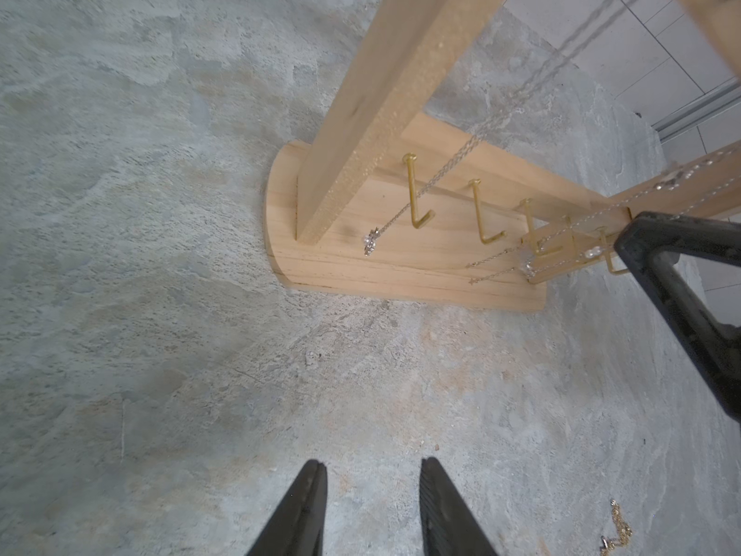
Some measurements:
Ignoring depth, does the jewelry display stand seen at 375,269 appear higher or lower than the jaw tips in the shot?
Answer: Higher.
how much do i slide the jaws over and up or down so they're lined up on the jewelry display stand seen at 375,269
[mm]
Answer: right 1, then up 7
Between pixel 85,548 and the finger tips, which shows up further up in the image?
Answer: The finger tips.
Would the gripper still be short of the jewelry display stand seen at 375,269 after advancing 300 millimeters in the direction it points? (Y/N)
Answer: N.
